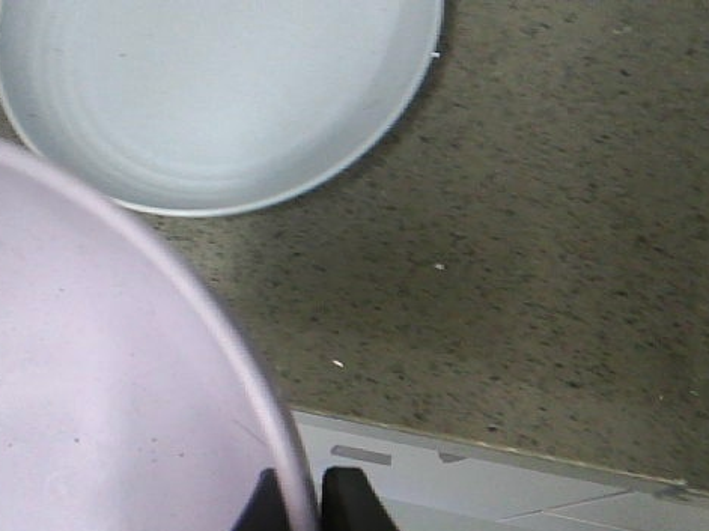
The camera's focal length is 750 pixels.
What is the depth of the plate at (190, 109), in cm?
36.6
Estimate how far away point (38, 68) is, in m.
0.385
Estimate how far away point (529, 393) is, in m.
0.327
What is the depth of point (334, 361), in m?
0.339
